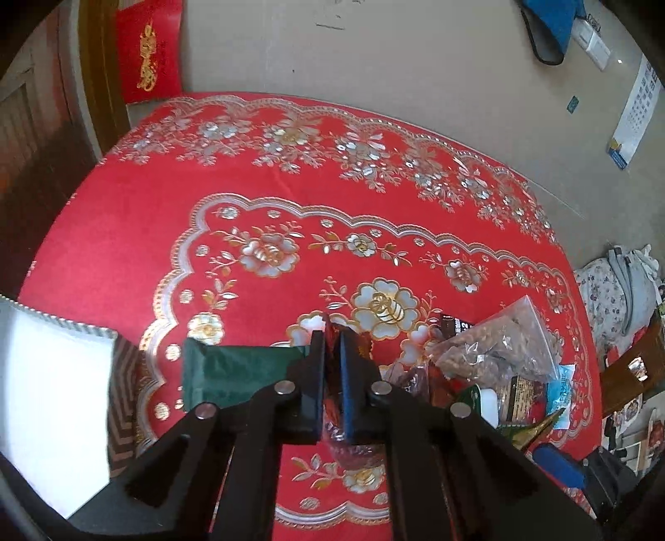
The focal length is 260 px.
Estimate how far from the lens the point at <181, 256> is. Measure in cm.

Maybe 19.0 centimetres.

Estimate, in the real 3D scene, the distance from the red floral tablecloth at pixel <125, 232> to the point at <181, 256>. Measure in cm.

Looks like 7.7 centimetres.

Check which of the point at <400, 397> and the point at <522, 256> is farther from the camera.

The point at <522, 256> is more distant.

